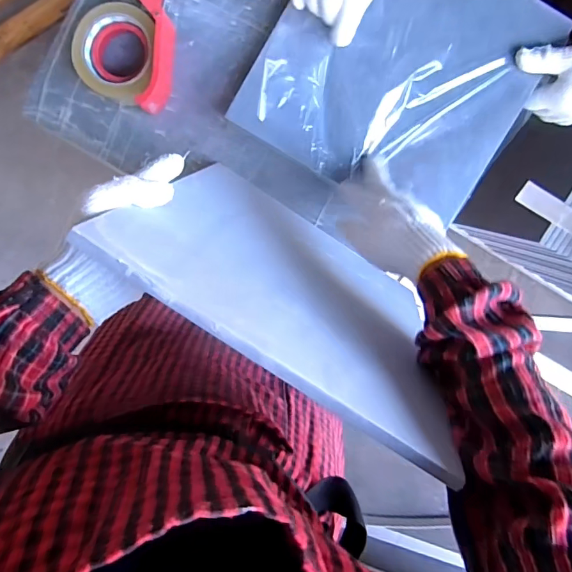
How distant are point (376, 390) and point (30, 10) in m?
1.22

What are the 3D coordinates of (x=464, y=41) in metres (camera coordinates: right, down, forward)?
(0.212, -0.293, 0.490)

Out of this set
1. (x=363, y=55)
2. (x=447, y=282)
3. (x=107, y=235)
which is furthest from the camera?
(x=363, y=55)

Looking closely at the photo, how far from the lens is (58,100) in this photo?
1.740 feet

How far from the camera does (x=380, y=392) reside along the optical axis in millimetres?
326

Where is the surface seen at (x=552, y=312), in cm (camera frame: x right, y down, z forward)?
(75.3, 6.8, 124.5)

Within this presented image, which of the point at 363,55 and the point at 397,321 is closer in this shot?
the point at 397,321

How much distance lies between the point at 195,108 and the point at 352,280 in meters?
0.29

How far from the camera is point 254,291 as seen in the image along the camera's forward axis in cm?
33.6

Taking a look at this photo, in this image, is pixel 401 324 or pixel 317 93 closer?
pixel 401 324

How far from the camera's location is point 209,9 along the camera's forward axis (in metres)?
0.51

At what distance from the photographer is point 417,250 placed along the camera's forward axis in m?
0.39

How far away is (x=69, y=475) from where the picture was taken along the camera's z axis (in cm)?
22.9

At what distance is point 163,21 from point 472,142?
0.39 m

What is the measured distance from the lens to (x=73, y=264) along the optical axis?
30.0 cm

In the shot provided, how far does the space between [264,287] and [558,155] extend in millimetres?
619

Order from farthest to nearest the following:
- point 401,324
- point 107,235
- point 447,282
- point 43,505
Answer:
1. point 401,324
2. point 447,282
3. point 107,235
4. point 43,505

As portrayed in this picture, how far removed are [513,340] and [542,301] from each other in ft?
3.48

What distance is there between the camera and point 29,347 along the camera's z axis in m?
0.28

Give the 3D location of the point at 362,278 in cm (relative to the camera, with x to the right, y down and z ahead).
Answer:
(8.6, -1.1, 49.5)

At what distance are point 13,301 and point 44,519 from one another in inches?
5.64

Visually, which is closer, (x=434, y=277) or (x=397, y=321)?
(x=434, y=277)

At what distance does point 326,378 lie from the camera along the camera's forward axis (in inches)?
11.92
